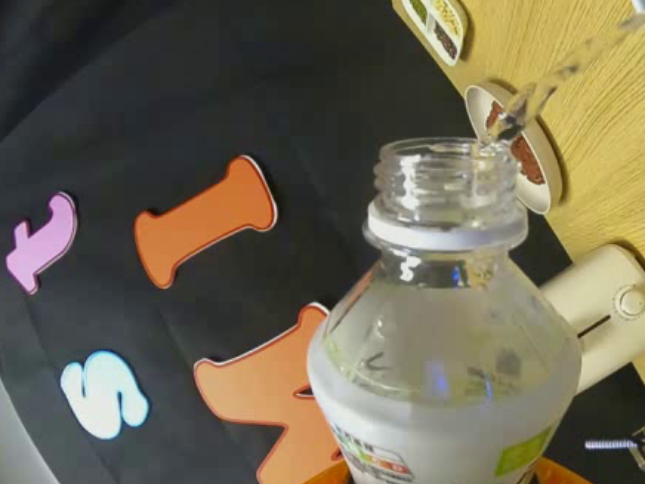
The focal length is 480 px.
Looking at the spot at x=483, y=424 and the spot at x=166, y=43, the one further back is the spot at x=166, y=43.
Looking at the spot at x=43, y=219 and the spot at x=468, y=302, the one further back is the spot at x=43, y=219.
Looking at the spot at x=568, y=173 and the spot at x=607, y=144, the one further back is the spot at x=568, y=173.
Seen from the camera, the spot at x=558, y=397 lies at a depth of 8 cm.
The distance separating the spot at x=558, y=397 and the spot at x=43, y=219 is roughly 124 cm.
